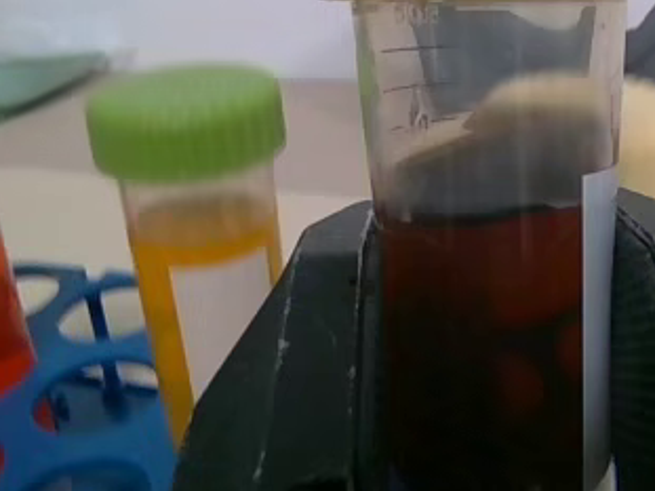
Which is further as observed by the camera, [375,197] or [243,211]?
[243,211]

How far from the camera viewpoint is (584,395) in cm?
7.8

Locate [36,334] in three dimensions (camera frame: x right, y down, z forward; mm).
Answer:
(-68, 21, 206)

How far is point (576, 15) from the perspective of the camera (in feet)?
0.225

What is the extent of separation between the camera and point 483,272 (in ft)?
0.242

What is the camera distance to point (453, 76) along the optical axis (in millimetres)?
70

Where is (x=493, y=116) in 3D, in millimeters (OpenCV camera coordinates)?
(14, -11, 70)

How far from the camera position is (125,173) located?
13.1 cm

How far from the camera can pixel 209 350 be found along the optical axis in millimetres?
142

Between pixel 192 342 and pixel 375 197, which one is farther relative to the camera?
pixel 192 342

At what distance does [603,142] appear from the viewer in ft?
0.240

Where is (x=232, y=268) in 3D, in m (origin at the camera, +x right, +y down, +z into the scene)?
(-0.015, 0.003, 0.138)

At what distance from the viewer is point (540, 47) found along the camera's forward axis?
68 mm

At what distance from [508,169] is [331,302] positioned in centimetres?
1.9

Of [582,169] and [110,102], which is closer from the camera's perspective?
[582,169]

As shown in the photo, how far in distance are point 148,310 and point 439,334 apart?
0.077 m

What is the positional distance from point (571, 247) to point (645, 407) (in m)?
0.015

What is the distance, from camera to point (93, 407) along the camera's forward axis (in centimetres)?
19.5

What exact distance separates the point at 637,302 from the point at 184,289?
0.269ft

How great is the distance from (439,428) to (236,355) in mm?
22
